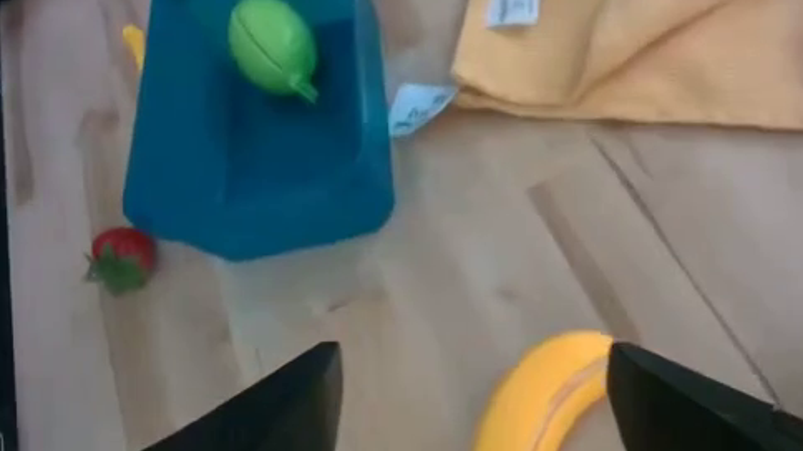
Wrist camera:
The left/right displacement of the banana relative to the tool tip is 24 mm to the right.
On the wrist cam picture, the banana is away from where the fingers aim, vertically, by 76 mm down.
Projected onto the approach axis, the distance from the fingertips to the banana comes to 79 mm.
